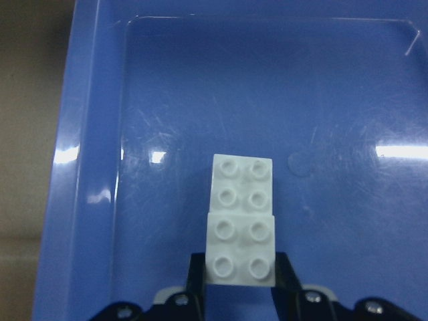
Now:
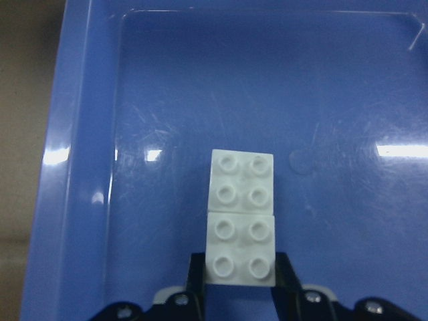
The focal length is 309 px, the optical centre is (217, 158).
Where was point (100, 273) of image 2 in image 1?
[107, 270]
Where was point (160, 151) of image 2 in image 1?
[164, 153]
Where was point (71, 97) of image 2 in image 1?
[79, 102]
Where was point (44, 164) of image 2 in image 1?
[54, 165]
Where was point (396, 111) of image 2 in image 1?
[392, 115]
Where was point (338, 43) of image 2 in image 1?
[336, 49]
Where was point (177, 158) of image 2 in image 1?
[180, 160]
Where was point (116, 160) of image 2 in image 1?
[121, 162]
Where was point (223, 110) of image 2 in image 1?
[224, 114]
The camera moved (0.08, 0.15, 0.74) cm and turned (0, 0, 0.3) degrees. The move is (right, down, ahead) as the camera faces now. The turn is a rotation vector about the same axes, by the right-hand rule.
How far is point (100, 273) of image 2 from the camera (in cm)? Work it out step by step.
Match in image 1: (107, 270)
Lens distortion: small
With the camera's turn undone = (107, 270) rotated by (0, 0, -0.3) degrees = (108, 271)
Disparity in x = 108 - 100 = 8 px, too small to triangulate
Depth: about 15.1 cm
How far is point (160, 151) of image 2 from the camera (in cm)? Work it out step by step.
Match in image 1: (164, 153)
Lens distortion: small
With the camera's turn undone = (164, 153) rotated by (0, 0, -0.3) degrees = (164, 153)
Disparity in x = 164 - 160 = 4 px, too small to triangulate
Depth: about 17.8 cm
